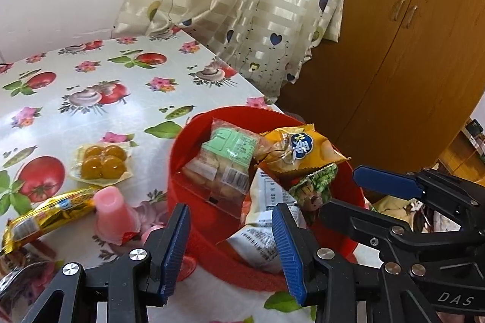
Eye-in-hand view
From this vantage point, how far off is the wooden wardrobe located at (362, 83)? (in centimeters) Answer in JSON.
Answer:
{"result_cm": 79.9}
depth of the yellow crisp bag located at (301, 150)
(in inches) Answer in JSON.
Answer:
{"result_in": 9.4}
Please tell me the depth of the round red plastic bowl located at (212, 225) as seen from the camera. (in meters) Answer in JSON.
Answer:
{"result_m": 0.216}
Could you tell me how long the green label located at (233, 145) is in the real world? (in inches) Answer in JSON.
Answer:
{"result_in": 1.7}
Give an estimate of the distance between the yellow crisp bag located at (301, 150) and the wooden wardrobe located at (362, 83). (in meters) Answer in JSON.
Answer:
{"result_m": 0.772}
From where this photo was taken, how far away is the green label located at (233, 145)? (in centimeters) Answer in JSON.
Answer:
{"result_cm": 22.3}
